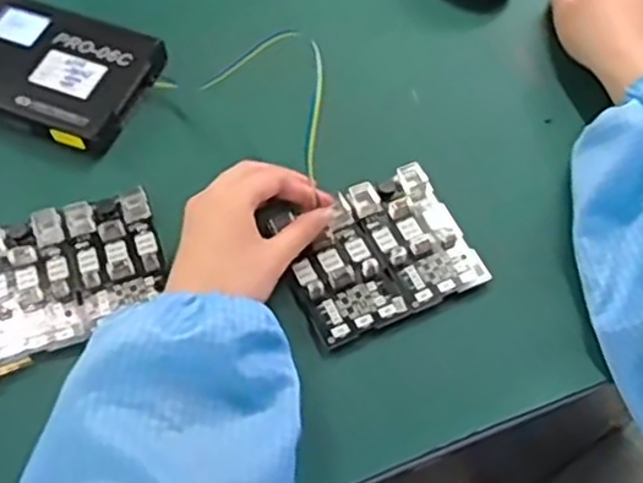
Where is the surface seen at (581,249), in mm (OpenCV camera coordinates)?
(162, 5, 479)

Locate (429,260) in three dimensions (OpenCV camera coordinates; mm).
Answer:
(69, 12, 493)

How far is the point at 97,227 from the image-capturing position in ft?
1.649

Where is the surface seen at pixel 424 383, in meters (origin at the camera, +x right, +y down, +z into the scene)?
(0.063, 0.086, 0.465)

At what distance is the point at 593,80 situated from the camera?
0.547 m

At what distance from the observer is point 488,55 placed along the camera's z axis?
596 millimetres

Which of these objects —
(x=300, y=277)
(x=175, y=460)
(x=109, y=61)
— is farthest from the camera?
(x=109, y=61)

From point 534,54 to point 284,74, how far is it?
0.191 metres

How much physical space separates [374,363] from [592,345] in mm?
132

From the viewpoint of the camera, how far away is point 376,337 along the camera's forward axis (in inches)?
18.66

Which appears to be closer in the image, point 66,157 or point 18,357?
point 18,357

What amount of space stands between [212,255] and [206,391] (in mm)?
83

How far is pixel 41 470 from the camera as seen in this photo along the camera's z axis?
0.389 m

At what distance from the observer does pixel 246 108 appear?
569mm

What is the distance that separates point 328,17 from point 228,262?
0.261m

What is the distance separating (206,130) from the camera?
1.831 feet

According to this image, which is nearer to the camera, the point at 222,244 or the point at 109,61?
the point at 222,244

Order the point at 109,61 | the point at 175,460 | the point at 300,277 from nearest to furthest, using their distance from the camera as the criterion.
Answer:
the point at 175,460
the point at 300,277
the point at 109,61

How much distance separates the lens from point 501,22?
23.89 inches

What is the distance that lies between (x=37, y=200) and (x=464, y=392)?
0.992 feet

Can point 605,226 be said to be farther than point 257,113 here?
No

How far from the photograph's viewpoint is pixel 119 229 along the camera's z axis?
0.504 metres
